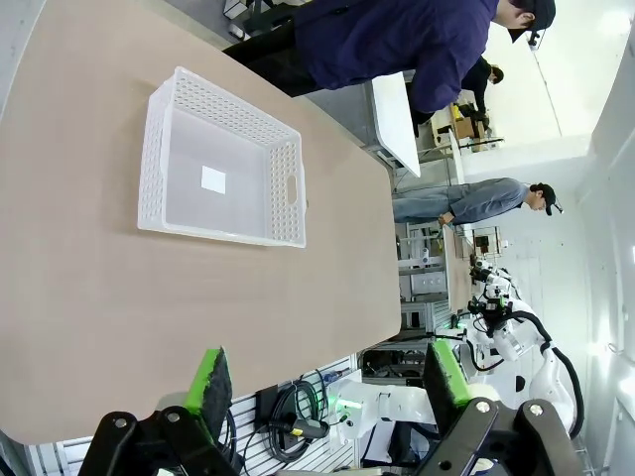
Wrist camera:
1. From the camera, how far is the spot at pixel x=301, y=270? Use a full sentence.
Looking through the camera, the spot at pixel x=301, y=270 is about 28.0in away.
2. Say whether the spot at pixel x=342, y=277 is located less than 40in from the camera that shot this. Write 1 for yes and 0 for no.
1
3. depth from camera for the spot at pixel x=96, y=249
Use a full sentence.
In this image, the depth of the spot at pixel x=96, y=249 is roughly 14.2in.
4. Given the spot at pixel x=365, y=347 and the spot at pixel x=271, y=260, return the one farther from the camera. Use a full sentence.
Seen from the camera, of the spot at pixel x=365, y=347 and the spot at pixel x=271, y=260 the further one is the spot at pixel x=365, y=347.
